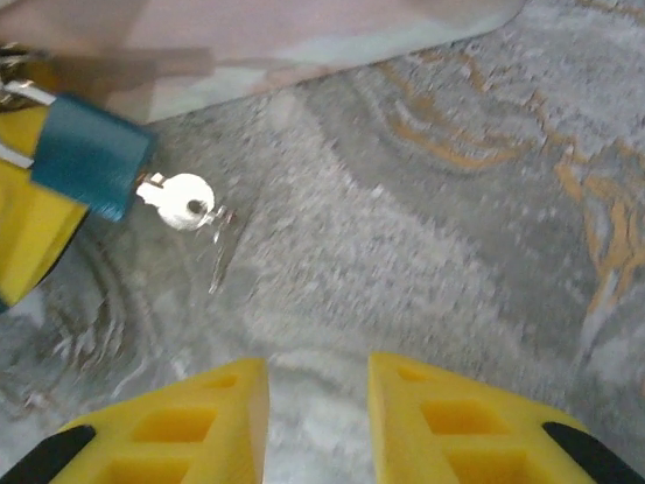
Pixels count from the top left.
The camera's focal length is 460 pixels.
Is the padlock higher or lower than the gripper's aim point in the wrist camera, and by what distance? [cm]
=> up: 3.6 centimetres
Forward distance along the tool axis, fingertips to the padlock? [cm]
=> 3.6 centimetres
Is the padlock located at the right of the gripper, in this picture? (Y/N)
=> N
